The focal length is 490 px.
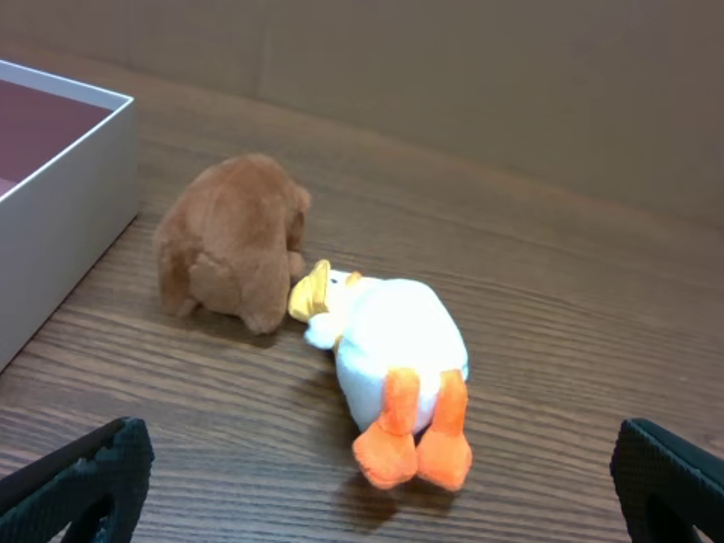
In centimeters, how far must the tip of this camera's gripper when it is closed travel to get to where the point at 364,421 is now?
16.8

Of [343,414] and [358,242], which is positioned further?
[358,242]

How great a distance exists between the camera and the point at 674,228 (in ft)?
2.130

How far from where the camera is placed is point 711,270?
22.67 inches

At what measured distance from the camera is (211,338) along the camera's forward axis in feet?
1.017

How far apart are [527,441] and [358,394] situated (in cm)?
12.8

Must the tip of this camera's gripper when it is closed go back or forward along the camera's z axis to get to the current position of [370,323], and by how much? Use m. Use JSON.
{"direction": "forward", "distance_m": 0.163}

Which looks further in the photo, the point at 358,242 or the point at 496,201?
the point at 496,201

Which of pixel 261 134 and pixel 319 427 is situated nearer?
pixel 319 427

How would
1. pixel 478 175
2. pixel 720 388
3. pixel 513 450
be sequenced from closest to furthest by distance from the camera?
pixel 513 450 < pixel 720 388 < pixel 478 175

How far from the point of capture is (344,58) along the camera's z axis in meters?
0.557

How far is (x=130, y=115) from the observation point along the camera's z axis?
0.322m

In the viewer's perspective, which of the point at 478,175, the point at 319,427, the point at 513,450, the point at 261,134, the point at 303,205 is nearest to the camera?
the point at 319,427

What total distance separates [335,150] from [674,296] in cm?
40.2

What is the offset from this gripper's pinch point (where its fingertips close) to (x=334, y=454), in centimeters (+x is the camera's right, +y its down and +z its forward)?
(-1.7, 6.6, 17.3)

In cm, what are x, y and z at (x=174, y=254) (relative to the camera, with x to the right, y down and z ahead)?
(-10.7, -1.0, 28.3)

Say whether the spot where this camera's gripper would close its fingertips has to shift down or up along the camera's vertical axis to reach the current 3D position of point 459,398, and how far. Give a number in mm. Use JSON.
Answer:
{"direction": "down", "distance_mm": 30}

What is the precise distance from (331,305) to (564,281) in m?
0.274

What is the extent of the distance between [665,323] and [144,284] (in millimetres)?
455

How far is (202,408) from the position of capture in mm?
271

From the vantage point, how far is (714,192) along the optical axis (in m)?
0.642

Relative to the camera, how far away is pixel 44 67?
0.535 m

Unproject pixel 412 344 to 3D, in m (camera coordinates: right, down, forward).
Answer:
(0.026, 0.038, 0.252)

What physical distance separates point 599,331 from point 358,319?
263 mm

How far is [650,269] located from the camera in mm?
538

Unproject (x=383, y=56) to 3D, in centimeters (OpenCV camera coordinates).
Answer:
(2.5, -24.5, 55.5)

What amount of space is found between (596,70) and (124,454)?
620 mm
